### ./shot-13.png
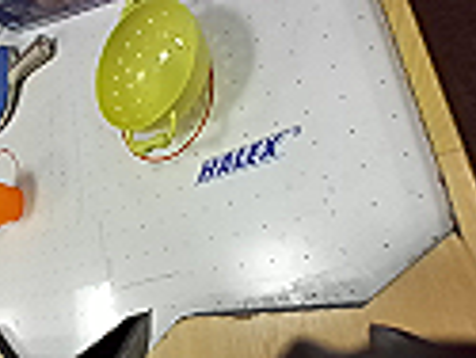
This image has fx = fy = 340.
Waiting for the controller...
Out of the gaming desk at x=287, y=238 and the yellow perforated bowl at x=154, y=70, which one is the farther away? the yellow perforated bowl
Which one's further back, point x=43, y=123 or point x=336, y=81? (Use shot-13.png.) point x=43, y=123
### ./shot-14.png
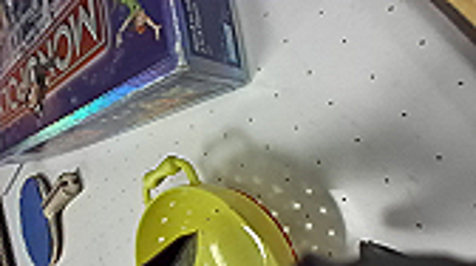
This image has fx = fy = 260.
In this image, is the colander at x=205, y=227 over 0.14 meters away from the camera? yep
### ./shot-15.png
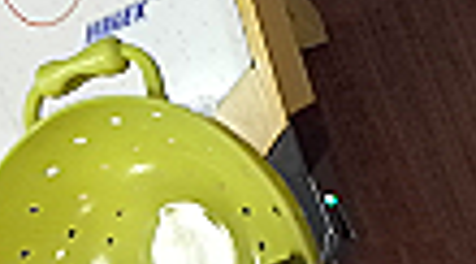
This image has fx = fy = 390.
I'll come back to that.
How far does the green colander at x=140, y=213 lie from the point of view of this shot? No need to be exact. roughly 0.20 meters
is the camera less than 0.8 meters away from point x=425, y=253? nope
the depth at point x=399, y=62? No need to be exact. roughly 0.99 meters
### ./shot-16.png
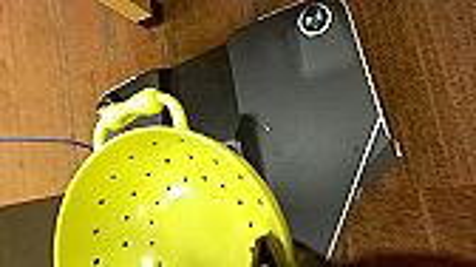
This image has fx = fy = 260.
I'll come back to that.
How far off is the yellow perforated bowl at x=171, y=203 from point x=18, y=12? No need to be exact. roughly 1.84 meters
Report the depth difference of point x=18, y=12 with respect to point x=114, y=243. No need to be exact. roughly 1.26 meters
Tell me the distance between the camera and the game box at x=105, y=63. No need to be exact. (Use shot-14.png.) roughly 0.16 meters
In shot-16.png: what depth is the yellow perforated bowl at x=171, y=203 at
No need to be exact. roughly 0.15 meters
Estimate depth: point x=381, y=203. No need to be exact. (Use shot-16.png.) roughly 0.65 meters
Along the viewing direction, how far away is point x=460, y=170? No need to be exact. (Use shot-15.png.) roughly 0.99 meters
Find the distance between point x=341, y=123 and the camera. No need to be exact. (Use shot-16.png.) roughly 0.41 meters
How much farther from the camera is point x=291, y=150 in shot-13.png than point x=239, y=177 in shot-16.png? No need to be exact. 0.12 meters
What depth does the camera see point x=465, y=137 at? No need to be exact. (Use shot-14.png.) roughly 0.11 meters
